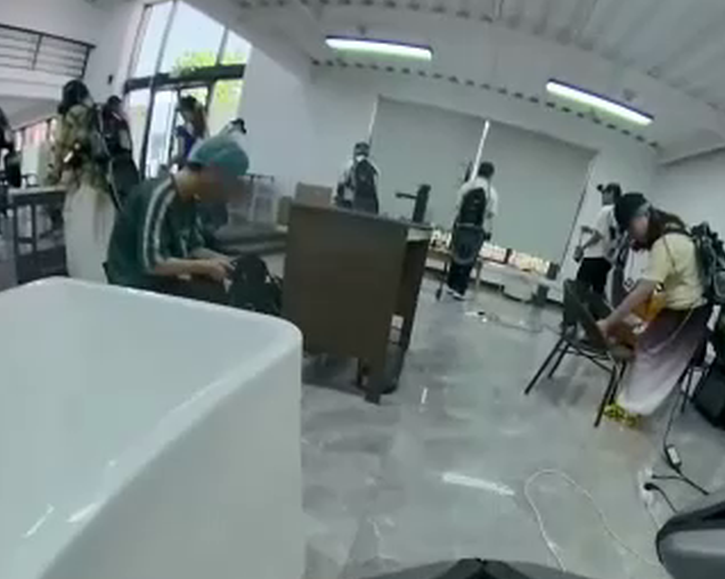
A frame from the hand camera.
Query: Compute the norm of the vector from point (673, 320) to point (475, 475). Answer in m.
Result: The straight-line distance between point (673, 320) and point (475, 475) is 1.325 meters.
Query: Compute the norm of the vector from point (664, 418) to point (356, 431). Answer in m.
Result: The straight-line distance between point (664, 418) and point (356, 431) is 1.952 meters.
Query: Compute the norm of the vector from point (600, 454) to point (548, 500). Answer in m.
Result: The straight-line distance between point (600, 454) and point (548, 500) is 0.500 meters.
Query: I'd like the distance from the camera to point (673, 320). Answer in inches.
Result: The depth of point (673, 320) is 50.7 inches.
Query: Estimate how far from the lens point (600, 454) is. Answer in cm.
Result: Along the camera's viewing axis, point (600, 454) is 113.7 centimeters out.
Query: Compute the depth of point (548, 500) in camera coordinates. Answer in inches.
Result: From the lens, point (548, 500) is about 34.6 inches away.
